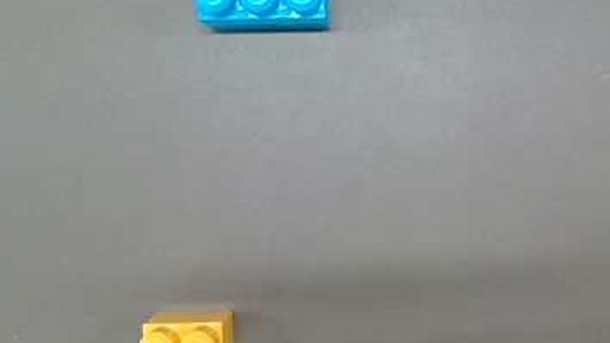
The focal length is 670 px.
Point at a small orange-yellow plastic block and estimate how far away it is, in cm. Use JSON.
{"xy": [176, 336], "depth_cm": 51.8}
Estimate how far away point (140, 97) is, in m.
0.53
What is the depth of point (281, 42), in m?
0.53
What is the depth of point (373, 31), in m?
0.53
